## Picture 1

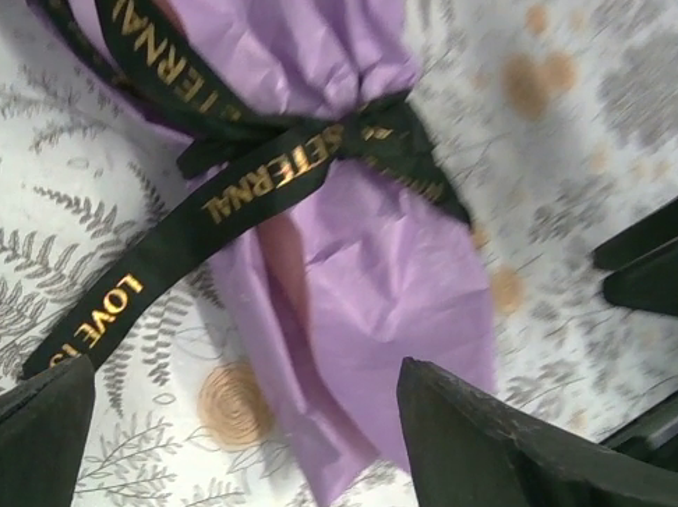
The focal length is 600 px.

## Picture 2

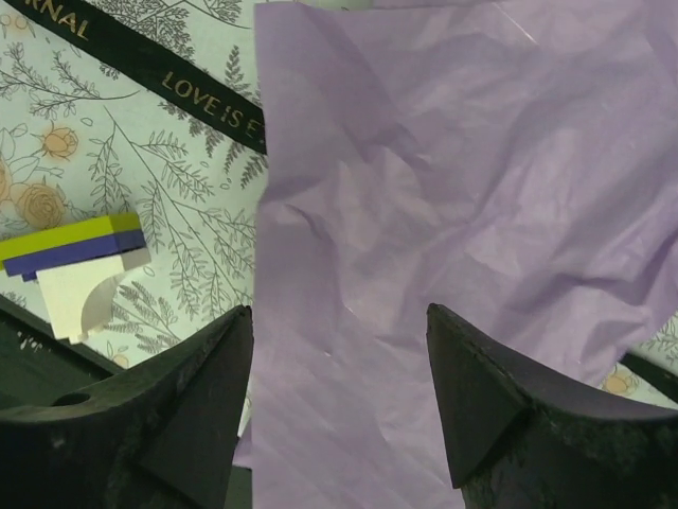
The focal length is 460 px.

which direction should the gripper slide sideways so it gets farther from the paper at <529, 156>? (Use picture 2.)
Left.

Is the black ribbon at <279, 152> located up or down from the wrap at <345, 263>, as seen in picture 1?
Up.

